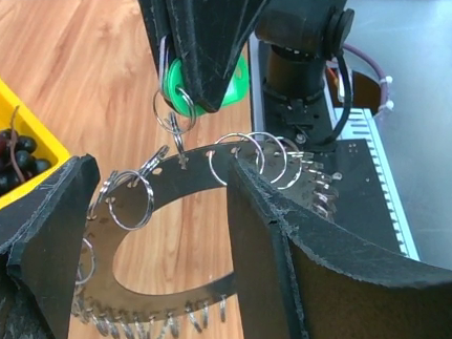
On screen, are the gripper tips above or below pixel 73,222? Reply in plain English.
The gripper tips appear above pixel 73,222 in the photo.
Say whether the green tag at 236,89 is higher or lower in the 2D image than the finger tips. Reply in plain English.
In the 2D image, the green tag at 236,89 appears higher than the finger tips.
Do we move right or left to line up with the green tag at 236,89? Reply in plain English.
right
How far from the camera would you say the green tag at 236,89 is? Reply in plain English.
I'd say 17.0 centimeters.
